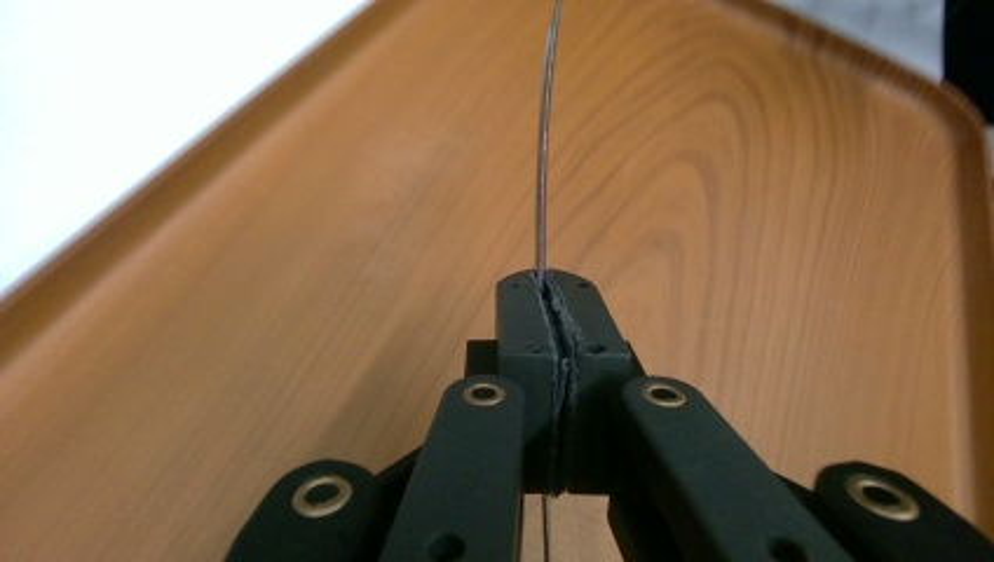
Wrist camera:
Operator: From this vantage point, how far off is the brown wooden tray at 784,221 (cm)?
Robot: 20.2 cm.
